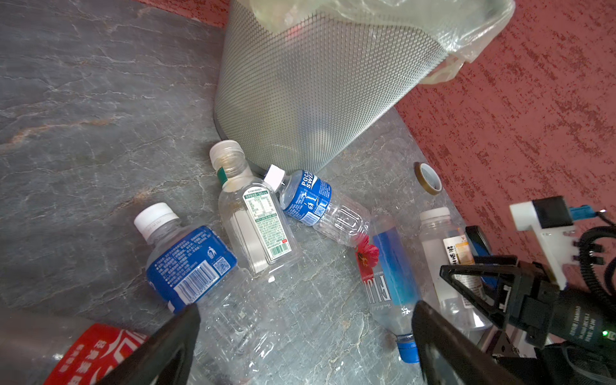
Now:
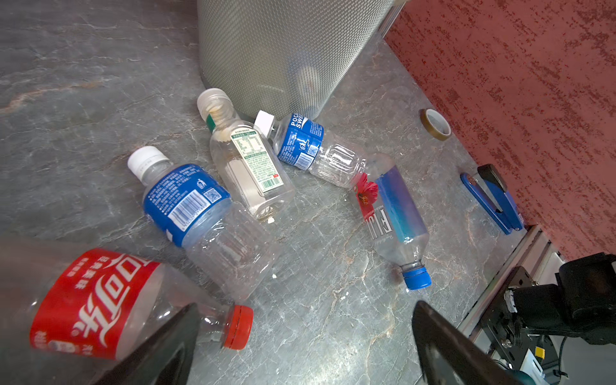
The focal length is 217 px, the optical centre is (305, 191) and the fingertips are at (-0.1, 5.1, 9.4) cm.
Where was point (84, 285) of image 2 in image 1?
[77, 383]
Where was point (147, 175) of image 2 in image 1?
[153, 234]
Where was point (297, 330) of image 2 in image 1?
out of view
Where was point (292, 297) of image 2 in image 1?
[287, 369]
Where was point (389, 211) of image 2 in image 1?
[389, 278]
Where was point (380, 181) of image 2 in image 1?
[380, 244]
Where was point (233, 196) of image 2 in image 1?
[239, 259]
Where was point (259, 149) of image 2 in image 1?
[270, 211]
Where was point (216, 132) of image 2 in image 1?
[227, 187]
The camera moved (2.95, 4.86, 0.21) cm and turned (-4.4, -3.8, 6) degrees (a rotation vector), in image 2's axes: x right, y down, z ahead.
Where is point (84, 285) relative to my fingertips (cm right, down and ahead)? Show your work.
Match in image 1: (77, 383)
Lens distortion: small
Without the rotation = (77, 383) rotated by (4.4, 3.8, -6) degrees = (135, 364)
Disparity in y = 364 − 285 = 79 px
Pixels from centre = 364 − 191 = 173 px
Depth = (focal length × move down − pixels from centre × move ahead) ÷ disparity = (217 × 4.86 − 173 × 0.21) ÷ 79 = (1054.62 − 36.33) ÷ 79 = 1018.29 ÷ 79 = 12.9 cm
Right of the camera ≈ -13.2 cm
Down from the camera ≈ 5.2 cm
From the fingertips = (right, down, depth) − fingertips = (-13.2, 5.2, 12.9) − (-0.1, 5.1, 9.4) = (-13.1, 0.1, 3.5) cm
Between the fingers? no
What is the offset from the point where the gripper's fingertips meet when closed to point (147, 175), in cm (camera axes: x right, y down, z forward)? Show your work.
Match in image 1: (153, 234)
Lens distortion: small
Without the rotation = (153, 234) rotated by (4.4, 3.8, -6) degrees = (180, 230)
Disparity in y = 230 − 175 = 55 px
Pixels from centre = 230 − 191 = 39 px
Depth = (focal length × move down − pixels from centre × move ahead) ÷ disparity = (217 × 4.86 − 39 × 0.21) ÷ 55 = (1054.62 − 8.19) ÷ 55 = 1046.43 ÷ 55 = 19.0 cm
Right of the camera ≈ -14.0 cm
Down from the camera ≈ -1.3 cm
From the fingertips = (right, down, depth) − fingertips = (-14.0, -1.3, 19.0) − (-0.1, 5.1, 9.4) = (-13.9, -6.4, 9.6) cm
Between the fingers? no
